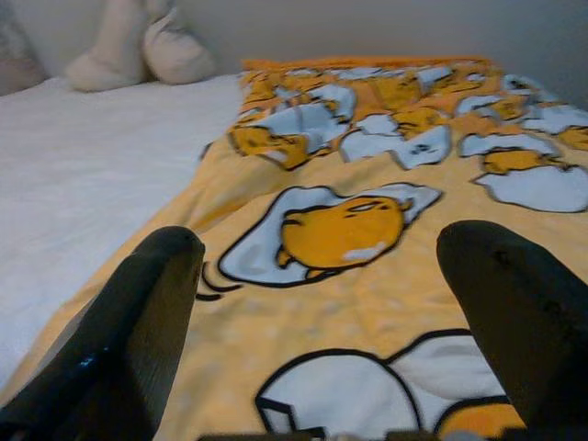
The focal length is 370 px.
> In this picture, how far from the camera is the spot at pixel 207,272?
0.312 metres
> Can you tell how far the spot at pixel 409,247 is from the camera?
0.359 metres
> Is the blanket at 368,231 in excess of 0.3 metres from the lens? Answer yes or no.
yes
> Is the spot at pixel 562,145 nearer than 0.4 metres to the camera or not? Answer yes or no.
no
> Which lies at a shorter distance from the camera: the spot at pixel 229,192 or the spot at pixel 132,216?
the spot at pixel 229,192
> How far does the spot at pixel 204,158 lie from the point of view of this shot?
0.464 metres
